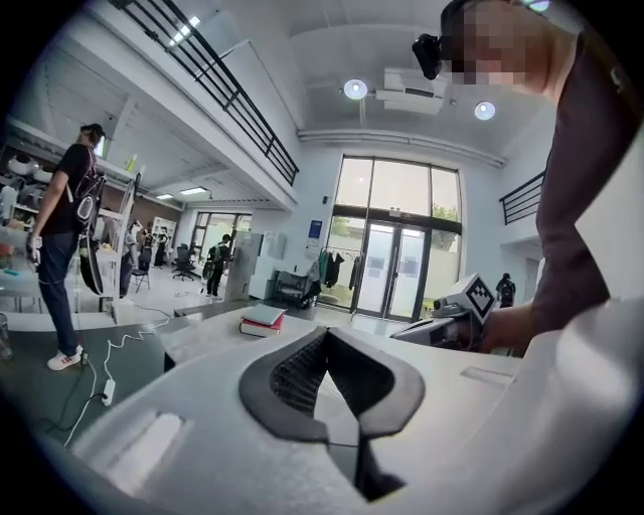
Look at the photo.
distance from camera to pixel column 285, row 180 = 3.20 m
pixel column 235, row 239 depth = 3.73 m
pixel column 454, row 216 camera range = 3.25 m
